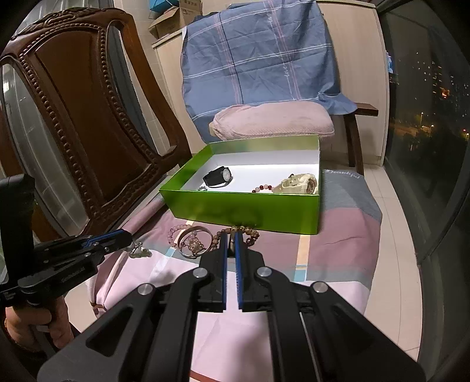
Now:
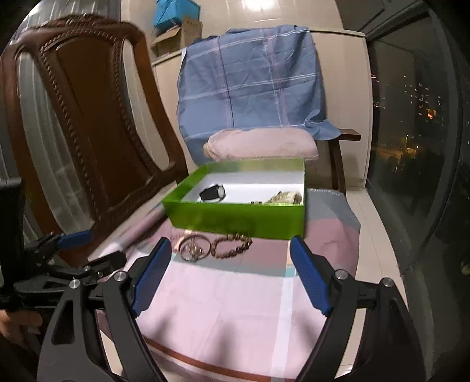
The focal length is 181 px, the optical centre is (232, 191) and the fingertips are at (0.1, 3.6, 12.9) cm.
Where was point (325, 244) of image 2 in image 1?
[342, 241]
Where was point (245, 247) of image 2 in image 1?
[250, 242]
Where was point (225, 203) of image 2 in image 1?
[228, 192]
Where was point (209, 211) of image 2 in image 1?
[212, 200]
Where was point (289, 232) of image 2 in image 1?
[301, 224]
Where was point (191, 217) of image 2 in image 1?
[193, 206]
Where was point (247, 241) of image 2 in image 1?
[252, 235]
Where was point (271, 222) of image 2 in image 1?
[281, 213]
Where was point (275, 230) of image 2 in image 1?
[285, 222]
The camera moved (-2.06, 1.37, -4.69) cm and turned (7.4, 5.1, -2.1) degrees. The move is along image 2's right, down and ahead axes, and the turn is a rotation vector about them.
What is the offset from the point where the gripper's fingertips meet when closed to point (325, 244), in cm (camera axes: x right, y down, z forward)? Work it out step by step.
In image 1: (342, 241)
Lens distortion: large, but it mostly cancels out here
Corrected for the turn = (342, 241) rotated by (-7.4, -5.1, 2.1) degrees = (323, 268)
Shift in y = 268 - 244 = 24 px
Pixels from centre = 268 - 191 = 77 px
Depth = (focal length * move down - pixels from centre * move ahead) / shift = (181 * 1.37 - 77 * (-4.69)) / 24 = (247.97 - (-361.13)) / 24 = 609.1 / 24 = 25.4 cm
Right of the camera ≈ 15.0 cm
Down from the camera ≈ 8.5 cm
From the fingertips = (right, down, depth) - fingertips = (15.0, 8.5, 25.4) - (0.1, 3.6, 12.9) = (14.9, 4.9, 12.5) cm
If I closed now, would that point be between the fingertips? no
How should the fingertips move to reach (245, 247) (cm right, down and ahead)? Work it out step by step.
In image 1: (250, 242)
Lens distortion: small
Corrected for the turn = (250, 242) rotated by (-7.4, -5.1, 2.1) degrees = (232, 268)
Shift in y = 268 - 247 = 21 px
Pixels from centre = 268 - 191 = 77 px
Depth = (focal length * move down - pixels from centre * move ahead) / shift = (181 * 1.37 - 77 * (-4.69)) / 21 = (247.97 - (-361.13)) / 21 = 609.1 / 21 = 29.0 cm
Right of the camera ≈ 2.2 cm
Down from the camera ≈ 9.3 cm
From the fingertips = (right, down, depth) - fingertips = (2.2, 9.3, 29.0) - (0.1, 3.6, 12.9) = (2.1, 5.7, 16.1) cm
If I closed now, would that point be between the fingertips? no
